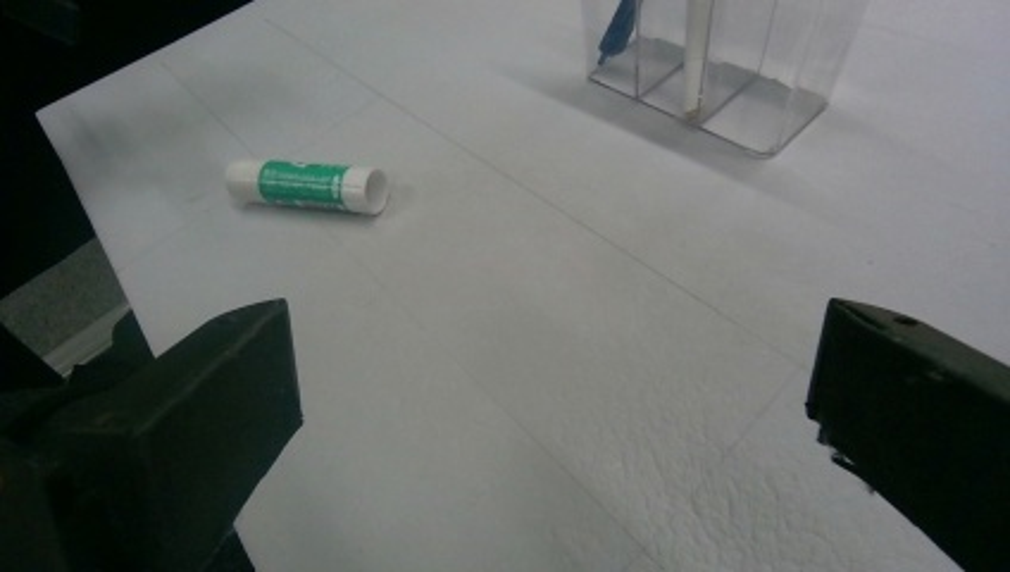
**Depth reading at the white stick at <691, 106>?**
27.3 centimetres

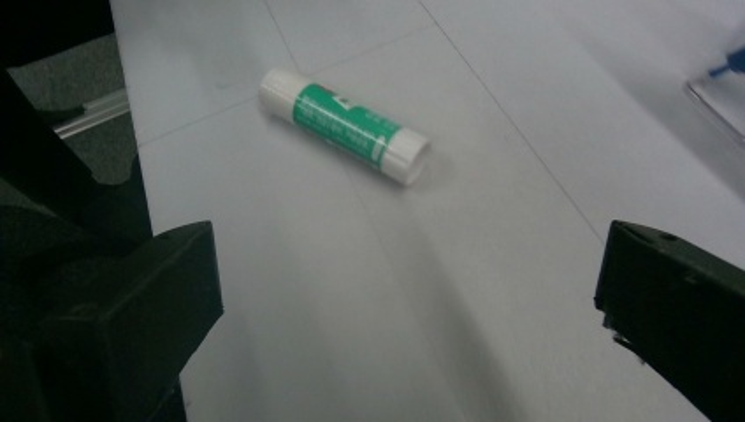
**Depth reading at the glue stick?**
18.6 centimetres

